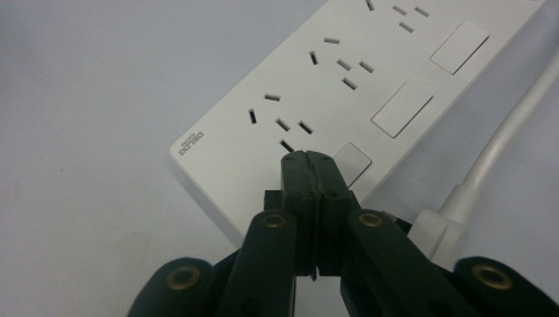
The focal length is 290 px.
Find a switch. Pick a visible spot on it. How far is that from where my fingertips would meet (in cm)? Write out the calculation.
Where the fingertips would meet: at (301, 180), depth ~ 11.2 cm
Switch: at (459, 48), depth ~ 13.8 cm
Ahead = object depth - fingertip depth = 13.8 - 11.2 = 2.6 cm
Right of the fingertips ~ 7.9 cm
Down from the fingertips ~ -6.2 cm
Straight-line distance = sqrt(ahead**2 + right**2 + down**2) = sqrt(2.6**2 + 7.9**2 + (-6.2)**2) = 10.4 cm
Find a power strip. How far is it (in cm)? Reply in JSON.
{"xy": [348, 93], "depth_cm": 13.8}
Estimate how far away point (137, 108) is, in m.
0.180
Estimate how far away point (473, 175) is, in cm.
12.0
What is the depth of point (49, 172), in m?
0.174
